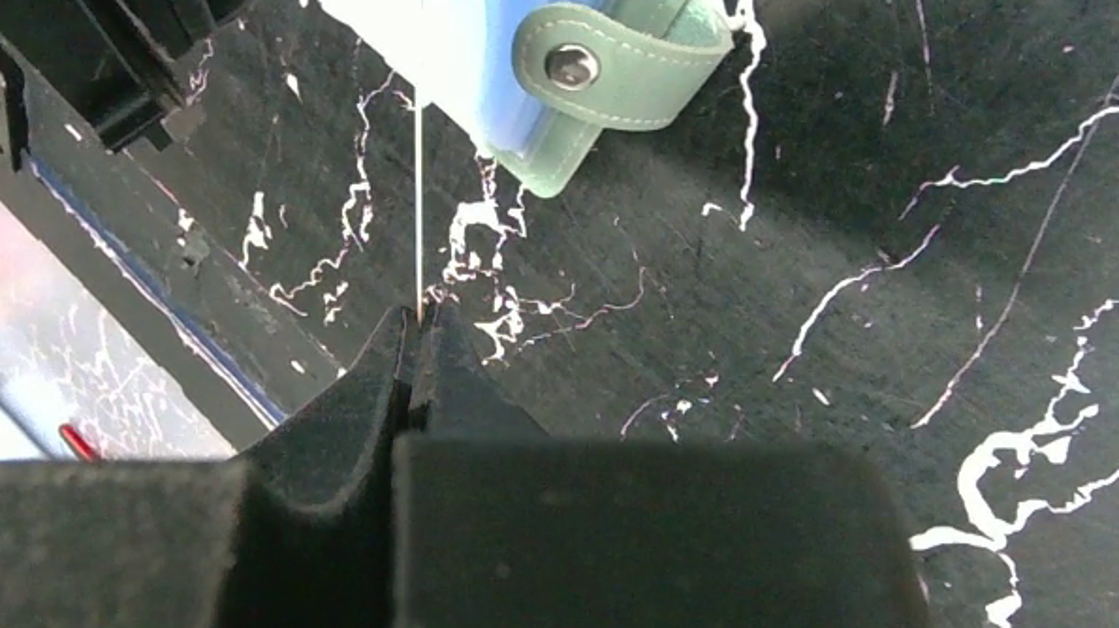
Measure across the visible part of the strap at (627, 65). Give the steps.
Actual size ≈ 3.8 cm
Edges: (516, 73), (721, 59)
Apparent size = √((721 - 516)² + (73 - 59)²) = 205 px
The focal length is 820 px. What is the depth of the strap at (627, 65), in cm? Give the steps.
Distance = focal length · actual size / apparent size = 820 · 3.8 / 205 = 15.2 cm
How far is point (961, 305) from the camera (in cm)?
15.5
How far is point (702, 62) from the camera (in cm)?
15.0
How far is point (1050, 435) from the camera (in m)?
0.15
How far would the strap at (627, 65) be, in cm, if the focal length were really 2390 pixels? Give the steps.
Distance = focal length · actual size / apparent size = 2390 · 3.8 / 205 = 44.3 cm
